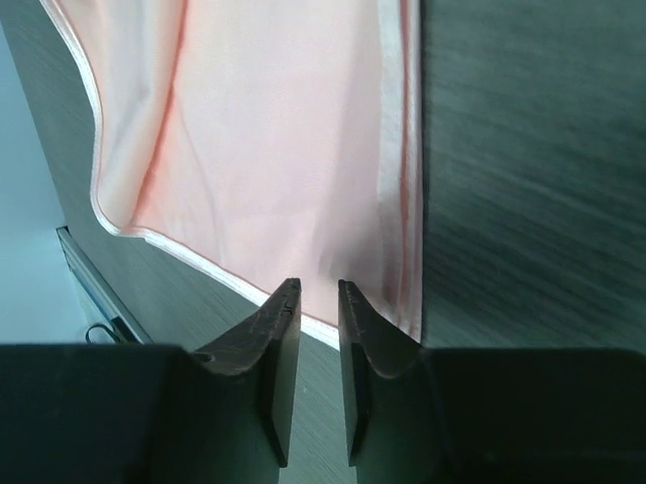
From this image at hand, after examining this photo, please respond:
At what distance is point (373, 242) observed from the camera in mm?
137

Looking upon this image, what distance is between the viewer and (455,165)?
0.354 ft

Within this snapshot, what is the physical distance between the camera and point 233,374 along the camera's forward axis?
50 millimetres

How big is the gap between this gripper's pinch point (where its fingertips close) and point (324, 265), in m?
0.015

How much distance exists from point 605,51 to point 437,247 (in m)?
0.063

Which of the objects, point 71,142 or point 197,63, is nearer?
point 197,63

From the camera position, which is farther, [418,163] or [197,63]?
[197,63]

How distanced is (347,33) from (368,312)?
0.261ft

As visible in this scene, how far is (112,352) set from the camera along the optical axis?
0.114ft

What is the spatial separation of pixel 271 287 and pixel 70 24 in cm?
20.0

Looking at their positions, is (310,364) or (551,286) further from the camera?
(310,364)

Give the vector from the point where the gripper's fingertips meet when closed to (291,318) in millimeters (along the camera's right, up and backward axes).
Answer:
(-7, -4, 35)

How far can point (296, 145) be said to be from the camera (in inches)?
5.80

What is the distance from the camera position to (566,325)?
0.102m

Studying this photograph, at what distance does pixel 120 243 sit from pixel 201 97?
0.849 ft

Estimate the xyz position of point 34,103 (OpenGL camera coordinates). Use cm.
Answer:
(-31.7, 15.1, -42.8)

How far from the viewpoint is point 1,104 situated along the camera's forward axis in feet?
1.594

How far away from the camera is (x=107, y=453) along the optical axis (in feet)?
0.097

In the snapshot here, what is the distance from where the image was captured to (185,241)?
0.256 metres

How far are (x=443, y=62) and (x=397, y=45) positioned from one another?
0.52 inches

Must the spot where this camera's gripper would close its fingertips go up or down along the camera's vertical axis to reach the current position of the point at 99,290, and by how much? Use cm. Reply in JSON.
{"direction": "down", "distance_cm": 5.1}

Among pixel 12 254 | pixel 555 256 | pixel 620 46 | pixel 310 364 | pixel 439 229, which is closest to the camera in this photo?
pixel 620 46

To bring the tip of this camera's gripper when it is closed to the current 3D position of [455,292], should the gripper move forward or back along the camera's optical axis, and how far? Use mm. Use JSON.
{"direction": "back", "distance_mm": 26}

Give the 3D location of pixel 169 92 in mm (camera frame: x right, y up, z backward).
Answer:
(-80, 77, -201)

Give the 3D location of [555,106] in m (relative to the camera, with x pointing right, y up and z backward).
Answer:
(0.051, 0.030, -0.086)

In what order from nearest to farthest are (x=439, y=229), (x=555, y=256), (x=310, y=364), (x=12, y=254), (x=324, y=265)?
(x=555, y=256) < (x=439, y=229) < (x=324, y=265) < (x=310, y=364) < (x=12, y=254)
